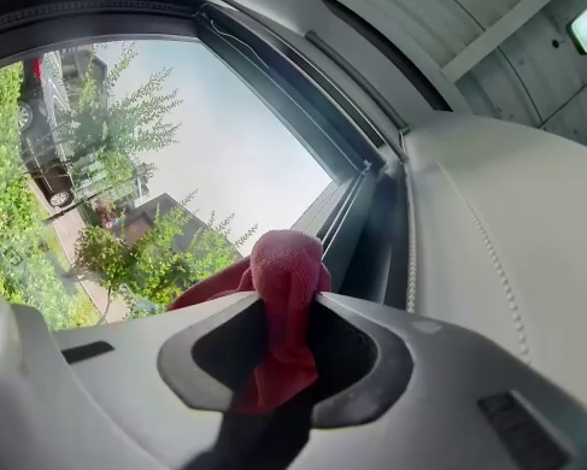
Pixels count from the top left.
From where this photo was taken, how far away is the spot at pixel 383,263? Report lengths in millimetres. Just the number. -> 162
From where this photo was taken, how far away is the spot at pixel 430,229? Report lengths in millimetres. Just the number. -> 184
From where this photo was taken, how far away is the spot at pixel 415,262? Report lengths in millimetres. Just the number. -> 164
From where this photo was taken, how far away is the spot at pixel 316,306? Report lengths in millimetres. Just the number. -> 90
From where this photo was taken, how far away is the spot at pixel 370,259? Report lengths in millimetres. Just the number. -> 172
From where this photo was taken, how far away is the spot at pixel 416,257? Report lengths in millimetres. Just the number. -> 168
